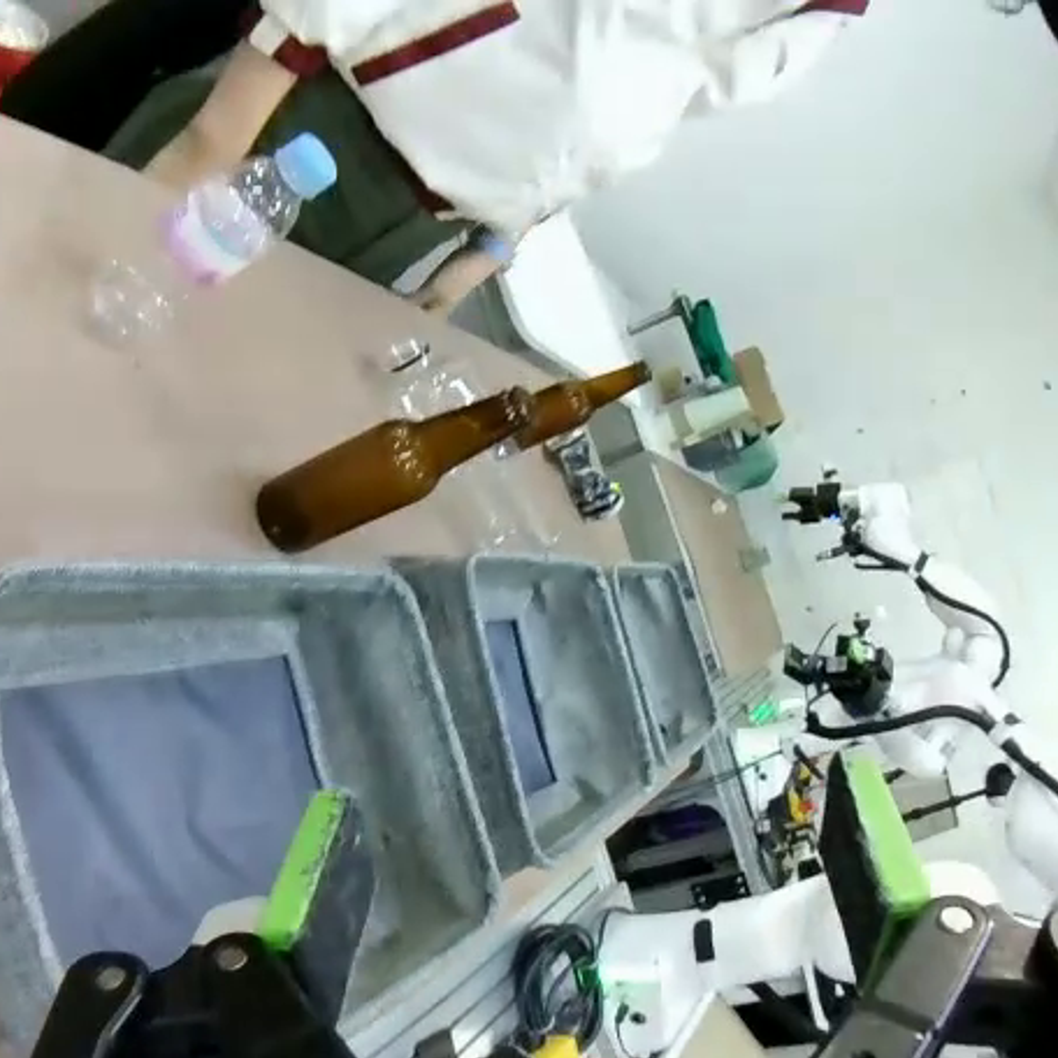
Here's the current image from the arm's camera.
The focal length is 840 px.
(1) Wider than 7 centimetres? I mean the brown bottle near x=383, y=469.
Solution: no
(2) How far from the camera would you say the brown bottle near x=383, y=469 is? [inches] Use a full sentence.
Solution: The distance from the camera to the brown bottle near x=383, y=469 is 19 inches.
